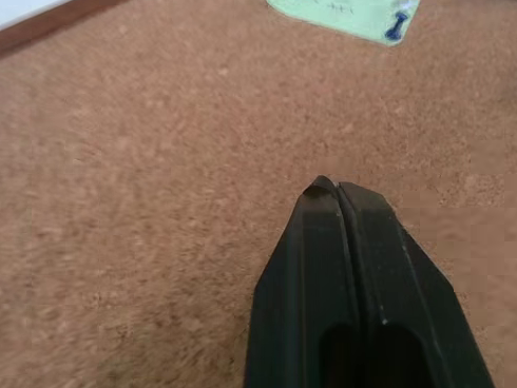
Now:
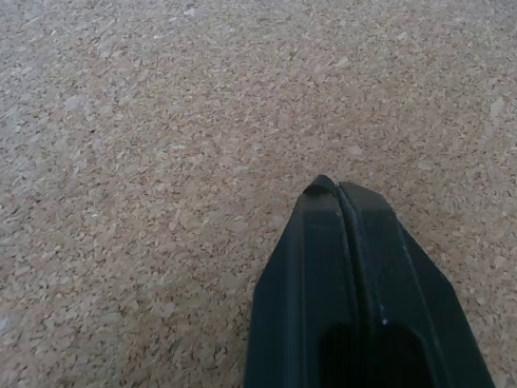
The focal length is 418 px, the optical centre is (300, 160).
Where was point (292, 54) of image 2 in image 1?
[307, 117]
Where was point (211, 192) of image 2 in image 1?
[233, 231]
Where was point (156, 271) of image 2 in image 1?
[186, 293]
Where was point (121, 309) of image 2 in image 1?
[158, 321]
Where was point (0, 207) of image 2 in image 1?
[63, 229]
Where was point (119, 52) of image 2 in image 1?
[162, 102]
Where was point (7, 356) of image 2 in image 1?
[68, 351]
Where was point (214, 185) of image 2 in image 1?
[236, 225]
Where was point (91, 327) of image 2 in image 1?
[134, 334]
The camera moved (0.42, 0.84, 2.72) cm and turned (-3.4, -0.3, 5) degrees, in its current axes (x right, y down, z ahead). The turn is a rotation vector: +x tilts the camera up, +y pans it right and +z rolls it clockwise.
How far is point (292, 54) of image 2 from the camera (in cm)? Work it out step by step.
Same point in image 1: (307, 117)
Lens distortion: small
With the camera's turn undone = (307, 117) rotated by (3.4, 0.3, -5) degrees = (304, 91)
Disparity in y = 91 − 54 = 37 px
Pixels from centre = 91 − 160 = -69 px
Depth = (focal length × move down − pixels from centre × move ahead) ÷ disparity = (418 × 0.84 − (-69) × 2.72) ÷ 37 = (351.12 − (-187.68)) ÷ 37 = 538.8 ÷ 37 = 14.6 cm
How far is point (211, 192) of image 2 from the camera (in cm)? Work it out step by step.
Same point in image 1: (233, 231)
Lens distortion: small
With the camera's turn undone = (233, 231) rotated by (3.4, 0.3, -5) degrees = (241, 211)
Disparity in x = 241 − 211 = 30 px
Pixels from centre = 241 − 300 = -59 px
Depth = (focal length × move right − pixels from centre × move ahead) ÷ disparity = (418 × 0.42 − (-59) × 2.72) ÷ 30 = (175.56 − (-160.48)) ÷ 30 = 336.04 ÷ 30 = 11.2 cm
